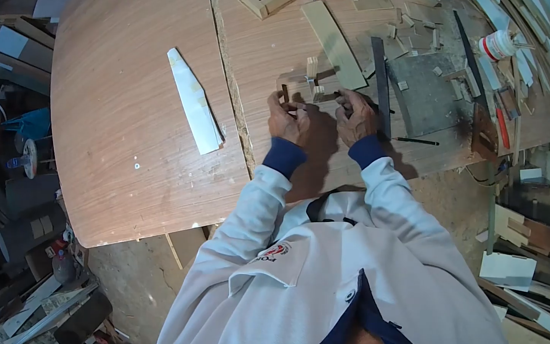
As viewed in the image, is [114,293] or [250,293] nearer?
[250,293]

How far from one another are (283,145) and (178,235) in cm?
86.6

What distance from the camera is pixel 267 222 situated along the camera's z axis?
1.242 feet

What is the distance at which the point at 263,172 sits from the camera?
15.50 inches

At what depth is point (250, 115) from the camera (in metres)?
0.529

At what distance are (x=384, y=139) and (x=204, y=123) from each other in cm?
41.6

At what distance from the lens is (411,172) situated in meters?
0.499

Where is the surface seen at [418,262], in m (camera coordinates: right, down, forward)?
(0.172, 0.105, 0.229)

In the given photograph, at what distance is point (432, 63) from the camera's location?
1.374 ft

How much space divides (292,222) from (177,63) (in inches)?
18.89

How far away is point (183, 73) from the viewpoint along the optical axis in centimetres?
52.2

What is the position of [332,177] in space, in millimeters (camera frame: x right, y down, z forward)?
(131, 11, 521)

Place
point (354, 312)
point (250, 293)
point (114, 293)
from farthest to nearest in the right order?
point (114, 293)
point (250, 293)
point (354, 312)

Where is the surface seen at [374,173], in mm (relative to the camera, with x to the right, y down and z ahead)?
(177, 1, 393)

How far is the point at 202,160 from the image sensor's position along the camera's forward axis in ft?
1.820

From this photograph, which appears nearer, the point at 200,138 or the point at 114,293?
the point at 200,138

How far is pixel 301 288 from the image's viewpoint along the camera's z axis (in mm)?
208

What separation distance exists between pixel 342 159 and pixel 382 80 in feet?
0.680

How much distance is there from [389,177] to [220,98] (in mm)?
406

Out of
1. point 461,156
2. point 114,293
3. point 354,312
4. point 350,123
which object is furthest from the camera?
point 114,293

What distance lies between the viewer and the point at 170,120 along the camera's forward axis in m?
0.552

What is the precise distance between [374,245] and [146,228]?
23.80 inches
